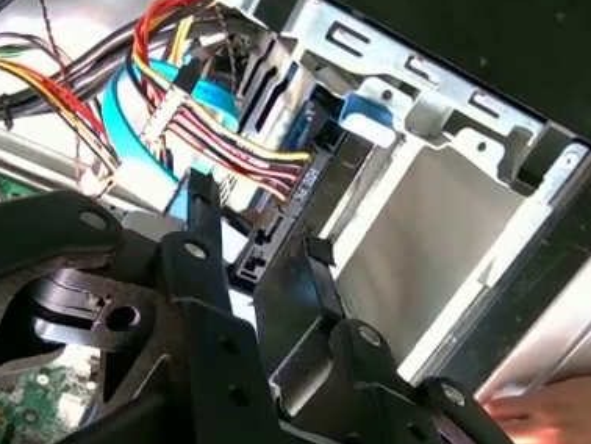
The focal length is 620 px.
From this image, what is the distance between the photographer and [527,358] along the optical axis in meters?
0.461

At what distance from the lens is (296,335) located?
13.9 centimetres

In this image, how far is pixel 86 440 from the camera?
0.226 feet

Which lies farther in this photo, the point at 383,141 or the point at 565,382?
the point at 565,382

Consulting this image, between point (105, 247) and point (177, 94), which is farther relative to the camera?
point (177, 94)

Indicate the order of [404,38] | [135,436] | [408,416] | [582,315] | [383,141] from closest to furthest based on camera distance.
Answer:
[135,436] < [408,416] < [404,38] < [383,141] < [582,315]

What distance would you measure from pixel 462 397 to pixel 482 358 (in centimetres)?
10.3

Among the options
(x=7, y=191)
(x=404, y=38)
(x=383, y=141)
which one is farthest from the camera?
(x=7, y=191)

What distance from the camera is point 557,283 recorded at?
214 millimetres

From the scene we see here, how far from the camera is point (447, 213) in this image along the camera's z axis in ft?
0.925

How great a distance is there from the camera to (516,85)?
18.4 centimetres

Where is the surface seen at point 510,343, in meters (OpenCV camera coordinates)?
(0.074, 0.042, 0.222)

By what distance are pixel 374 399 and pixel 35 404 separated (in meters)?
0.357

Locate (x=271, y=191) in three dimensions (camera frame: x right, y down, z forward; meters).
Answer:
(-0.008, -0.010, 0.209)

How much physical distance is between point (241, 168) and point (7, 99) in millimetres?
140

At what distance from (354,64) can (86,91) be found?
142 mm

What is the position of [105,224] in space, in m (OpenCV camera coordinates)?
(-0.034, 0.000, 0.107)

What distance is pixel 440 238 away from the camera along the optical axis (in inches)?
11.03

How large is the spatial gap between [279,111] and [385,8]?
0.053 meters

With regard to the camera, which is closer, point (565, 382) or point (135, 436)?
point (135, 436)

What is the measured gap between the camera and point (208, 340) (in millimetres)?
89

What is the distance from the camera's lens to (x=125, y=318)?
0.107m

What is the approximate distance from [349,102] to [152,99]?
60 mm
